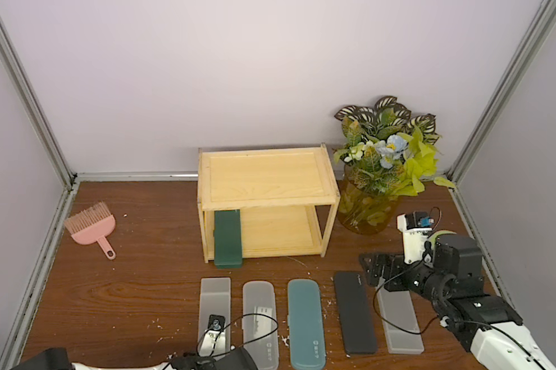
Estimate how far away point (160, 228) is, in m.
1.127
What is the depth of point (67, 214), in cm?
118.0
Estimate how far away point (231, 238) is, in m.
1.037
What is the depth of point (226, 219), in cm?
108.8
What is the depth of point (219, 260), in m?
0.995
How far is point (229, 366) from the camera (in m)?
0.667
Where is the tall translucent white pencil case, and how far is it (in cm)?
(403, 328), 70.2 cm
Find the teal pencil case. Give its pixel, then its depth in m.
(308, 348), 0.880 m
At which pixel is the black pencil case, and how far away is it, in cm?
(359, 324), 92.5 cm
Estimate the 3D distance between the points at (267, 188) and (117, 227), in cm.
45.6
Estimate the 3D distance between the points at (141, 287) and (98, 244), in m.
0.185
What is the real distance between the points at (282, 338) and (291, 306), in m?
0.080
